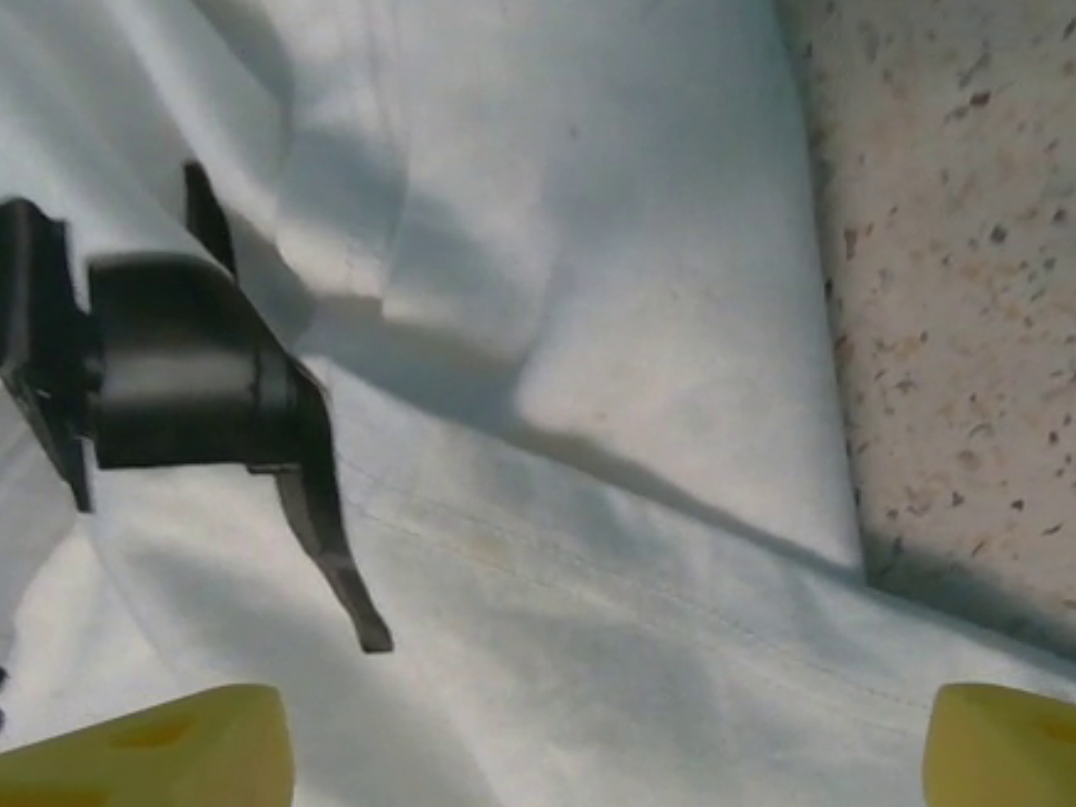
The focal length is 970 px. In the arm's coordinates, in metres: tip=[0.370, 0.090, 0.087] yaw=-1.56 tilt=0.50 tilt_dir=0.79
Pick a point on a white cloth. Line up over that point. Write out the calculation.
White cloth: pixel (447, 16)
Where the gripper would land: (765, 530)
Error right in the picture: about -0.057 m
Error up in the picture: about 0.091 m
Picture right, in the arm's axes = (cos(yaw), sin(yaw)) = (cos(-1.56), sin(-1.56)) = (0.011, -1.000)
Picture up, in the arm's axes = (-sin(yaw), cos(yaw)) = (1.000, 0.011)
Move = error right * picture right + error up * picture up = -0.057 * (0.011, -1.000) + 0.091 * (1.000, 0.011) = (0.090, 0.058) m
Goal = tip + move = (0.370, 0.090) + (0.090, 0.058) = (0.460, 0.148) m
Length of the move = sqrt(0.090^2 + 0.058^2) = 0.107 m
Lined up already (within 0.02 m)? 0.107 >= 0.02, so no
